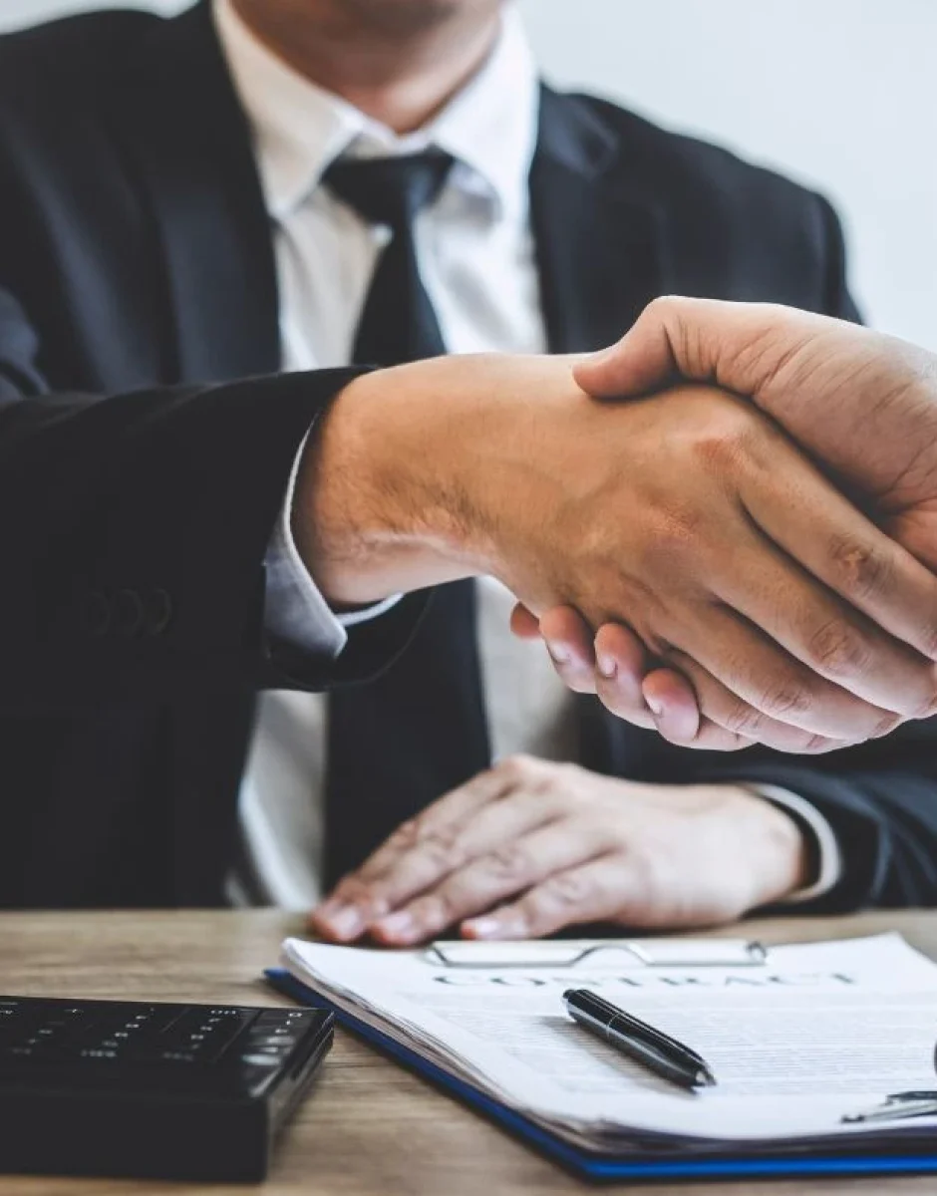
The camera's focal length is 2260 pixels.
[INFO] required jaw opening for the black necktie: 76 millimeters.
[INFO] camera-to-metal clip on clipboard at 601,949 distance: 697 millimeters.
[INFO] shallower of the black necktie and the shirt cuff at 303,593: The shirt cuff.
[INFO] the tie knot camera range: 1011 millimeters.
